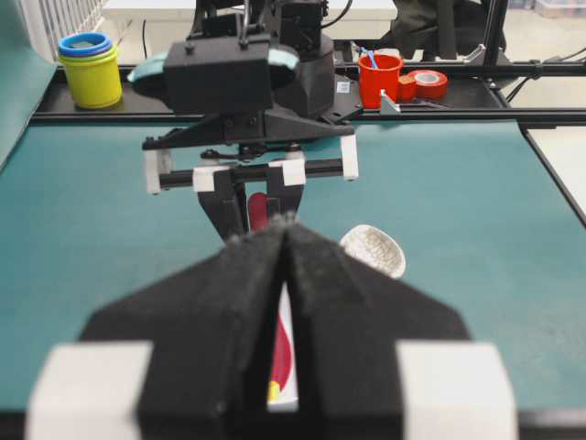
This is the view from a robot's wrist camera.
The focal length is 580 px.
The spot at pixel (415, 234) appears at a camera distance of 579 millimeters.
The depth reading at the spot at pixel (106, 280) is 533 millimeters.
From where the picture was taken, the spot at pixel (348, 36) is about 1211 millimeters away.
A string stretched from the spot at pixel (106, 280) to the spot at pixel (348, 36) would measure 858 millimeters.
